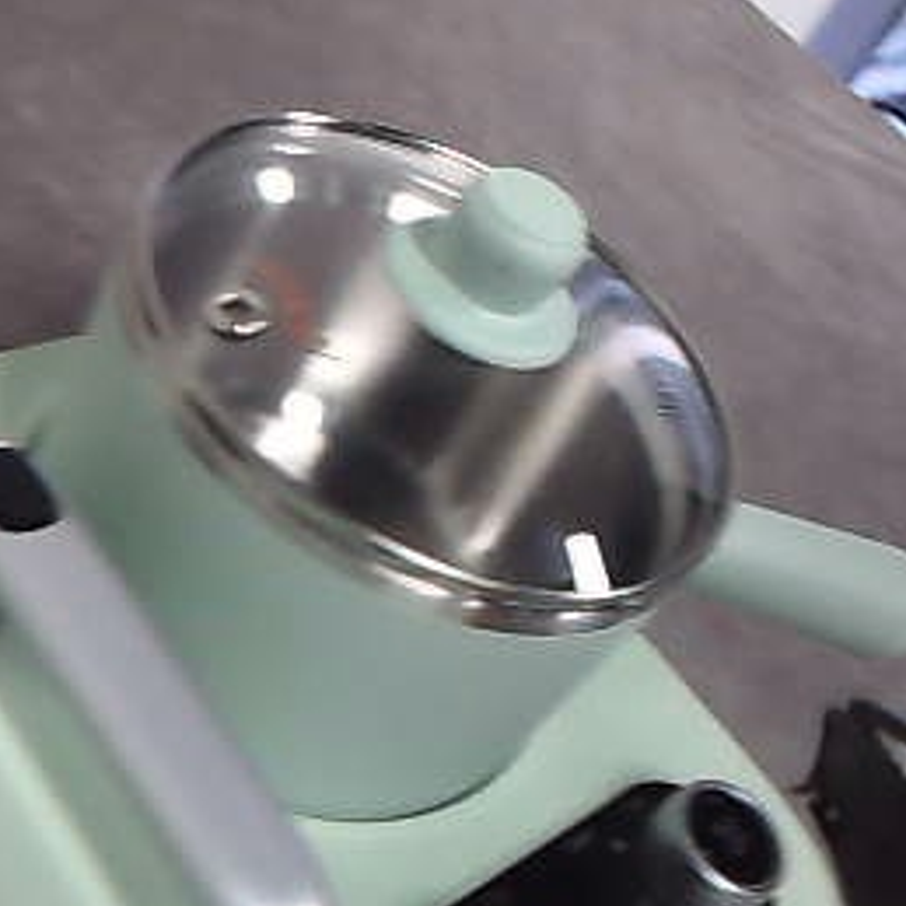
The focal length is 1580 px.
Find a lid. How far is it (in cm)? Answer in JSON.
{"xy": [390, 334], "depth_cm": 35.0}
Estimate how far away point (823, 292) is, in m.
0.80
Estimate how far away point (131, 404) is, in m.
0.34
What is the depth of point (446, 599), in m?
0.32
